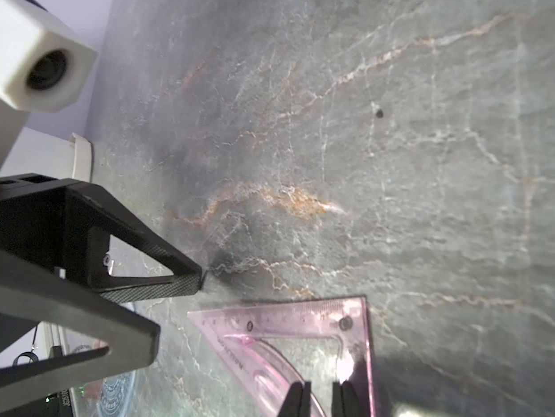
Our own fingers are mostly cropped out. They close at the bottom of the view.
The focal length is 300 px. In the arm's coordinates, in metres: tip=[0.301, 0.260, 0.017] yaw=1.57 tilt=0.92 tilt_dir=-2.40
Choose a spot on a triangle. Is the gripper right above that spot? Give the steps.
Triangle: at (306, 322)
Where the gripper would land: (343, 391)
Error right in the image ~ -0.018 m
Error up in the image ~ 0.021 m
Image right, in the arm's axes = (cos(yaw), sin(yaw)) = (cos(1.57), sin(1.57)) = (0.001, 1.000)
Image up, in the arm's axes = (-sin(yaw), cos(yaw)) = (-1.000, 0.001)
Move = error right * image right + error up * image up = -0.018 * (0.001, 1.000) + 0.021 * (-1.000, 0.001) = (-0.021, -0.018) m
Goal = tip + move = (0.301, 0.260) + (-0.021, -0.018) = (0.280, 0.242) m
Length of the move = sqrt((-0.021)**2 + (-0.018)**2) = 0.028 m
Lined up (within 0.02 m)? 0.028 >= 0.02, so no
